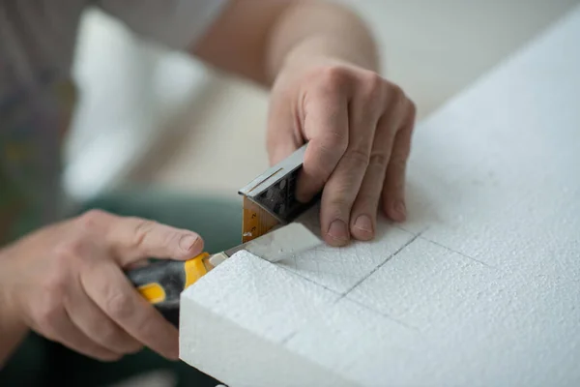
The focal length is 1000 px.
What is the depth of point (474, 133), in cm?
72.5
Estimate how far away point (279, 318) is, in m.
0.517
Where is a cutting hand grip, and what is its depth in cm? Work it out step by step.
Location: (167, 280)
Edges: (137, 289), (206, 267)
Size in pixels = √((206 - 137)² + (289 - 267)²) = 72 px
True size ≈ 4.3 cm
Distance from the camera = focal length × true size / size in pixels = 1000 × 4.3 / 72 = 59.7 cm
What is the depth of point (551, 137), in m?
0.722
